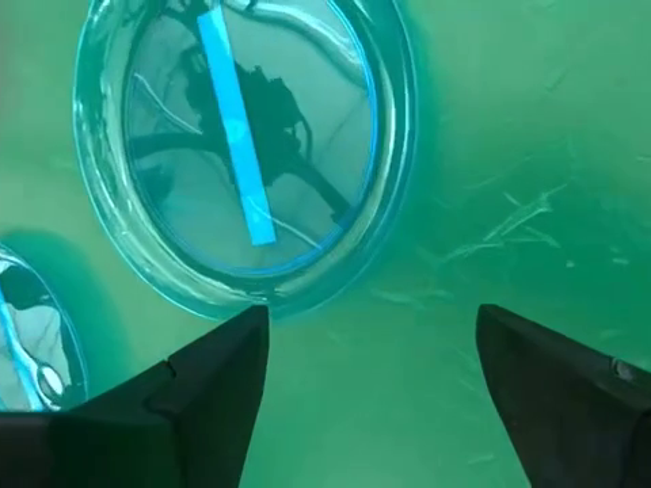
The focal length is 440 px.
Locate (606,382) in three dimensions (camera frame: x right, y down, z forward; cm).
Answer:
(4.3, 2.1, 6.5)

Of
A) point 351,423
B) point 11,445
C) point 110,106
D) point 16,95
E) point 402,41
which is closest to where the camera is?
point 11,445

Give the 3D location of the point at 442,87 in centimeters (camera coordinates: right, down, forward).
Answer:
(3.8, -5.1, 14.2)

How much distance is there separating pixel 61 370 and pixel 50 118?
0.146 metres

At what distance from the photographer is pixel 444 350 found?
15.7 cm

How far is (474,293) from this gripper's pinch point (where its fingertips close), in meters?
0.056

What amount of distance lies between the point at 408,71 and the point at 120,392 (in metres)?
0.128

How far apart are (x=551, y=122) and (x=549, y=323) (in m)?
0.063

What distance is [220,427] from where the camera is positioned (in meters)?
0.074

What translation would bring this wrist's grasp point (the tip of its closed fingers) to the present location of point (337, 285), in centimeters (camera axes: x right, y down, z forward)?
(-0.7, -0.3, 6.2)

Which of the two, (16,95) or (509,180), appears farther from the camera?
(16,95)

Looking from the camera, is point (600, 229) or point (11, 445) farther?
point (600, 229)

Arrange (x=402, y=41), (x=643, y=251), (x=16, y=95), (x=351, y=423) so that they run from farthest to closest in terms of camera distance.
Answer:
(x=16, y=95) > (x=351, y=423) > (x=402, y=41) > (x=643, y=251)

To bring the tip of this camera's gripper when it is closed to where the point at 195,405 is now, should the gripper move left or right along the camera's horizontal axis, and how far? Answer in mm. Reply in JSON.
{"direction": "left", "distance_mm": 30}

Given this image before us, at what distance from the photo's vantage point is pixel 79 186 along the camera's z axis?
0.750 feet

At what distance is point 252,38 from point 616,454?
0.169 meters

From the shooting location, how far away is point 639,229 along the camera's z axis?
12.5cm

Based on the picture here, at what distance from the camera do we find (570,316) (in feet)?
0.447

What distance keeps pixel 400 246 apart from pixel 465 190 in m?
0.030

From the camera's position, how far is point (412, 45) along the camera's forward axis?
144 millimetres

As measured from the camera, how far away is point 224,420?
0.075 meters

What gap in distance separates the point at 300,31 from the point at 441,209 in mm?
83

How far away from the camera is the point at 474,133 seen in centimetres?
14.0

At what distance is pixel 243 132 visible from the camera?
17.8 cm

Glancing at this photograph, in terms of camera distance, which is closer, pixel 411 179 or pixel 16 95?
pixel 411 179

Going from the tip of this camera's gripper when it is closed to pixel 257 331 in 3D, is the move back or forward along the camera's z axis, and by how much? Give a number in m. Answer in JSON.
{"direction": "back", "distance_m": 0.018}

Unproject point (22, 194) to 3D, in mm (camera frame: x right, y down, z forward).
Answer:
(-174, -28, 251)
